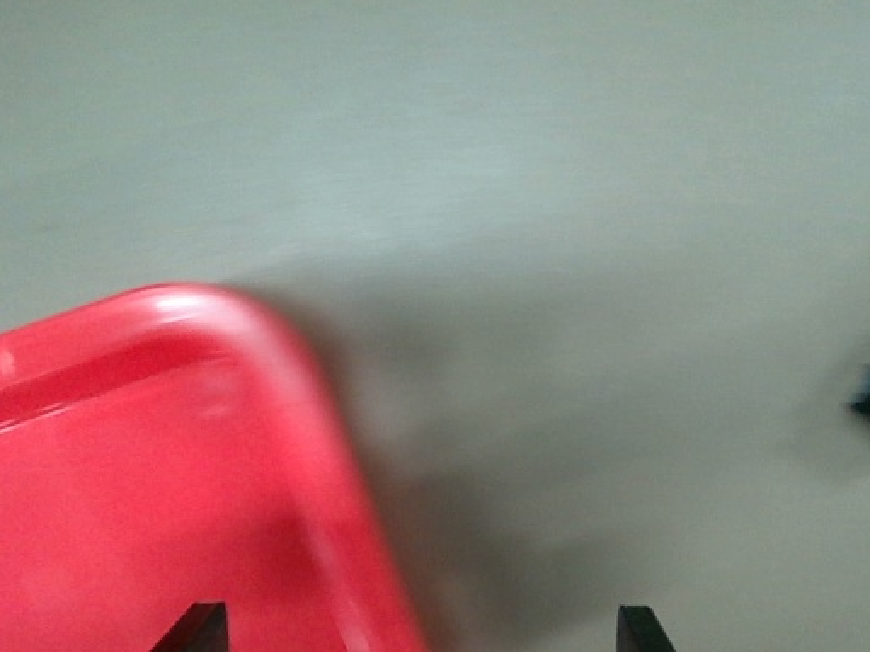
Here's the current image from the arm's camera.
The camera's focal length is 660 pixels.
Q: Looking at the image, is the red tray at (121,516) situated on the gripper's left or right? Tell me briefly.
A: Left for the red tray at (121,516).
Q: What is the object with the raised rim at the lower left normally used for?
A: It is normally used for holding or carrying items.
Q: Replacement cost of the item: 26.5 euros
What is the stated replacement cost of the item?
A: The stated replacement cost is 26.5 euros.
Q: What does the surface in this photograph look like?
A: It is a plain, smooth surface of a pale greyish-green colour.
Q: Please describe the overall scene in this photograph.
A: The corner of a glossy red tray occupies the lower left, resting on a plain greyish-green surface with soft shadows beside it. Two dark gripper tips are visible at the bottom edge, and a small part of a dark object appears at the right edge. The image is somewhat blurred.
